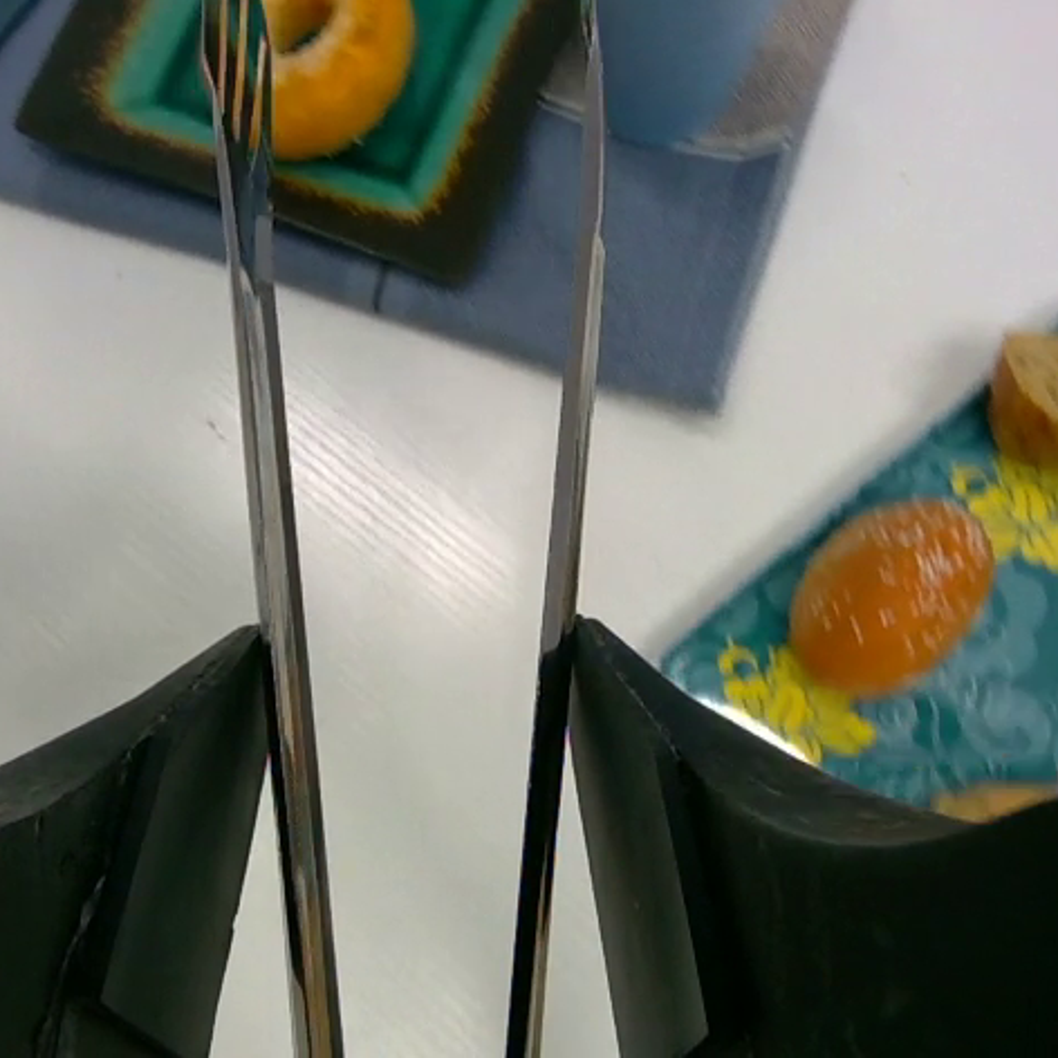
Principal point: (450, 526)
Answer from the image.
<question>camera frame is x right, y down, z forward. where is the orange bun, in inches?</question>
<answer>5.9, 0.9, 11.8</answer>
